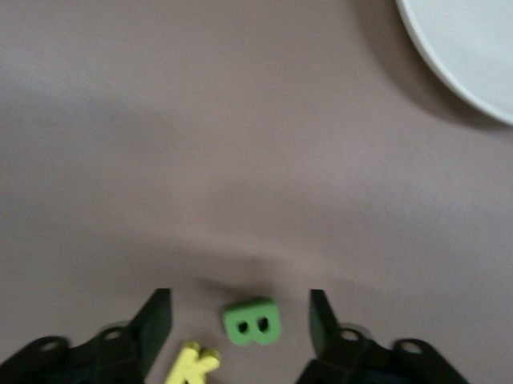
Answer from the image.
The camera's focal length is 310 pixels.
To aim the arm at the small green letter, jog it 0.6cm right and 1.0cm down.
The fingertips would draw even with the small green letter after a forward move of 1.2cm.
